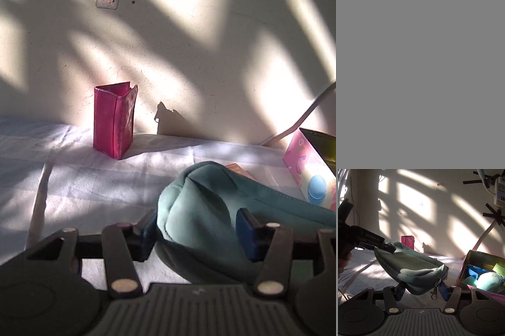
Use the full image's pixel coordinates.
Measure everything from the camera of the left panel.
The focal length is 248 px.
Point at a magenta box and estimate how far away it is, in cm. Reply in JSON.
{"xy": [112, 120], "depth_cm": 31.6}
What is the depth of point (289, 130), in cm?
49.3
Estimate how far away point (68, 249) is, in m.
0.08
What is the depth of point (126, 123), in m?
0.34
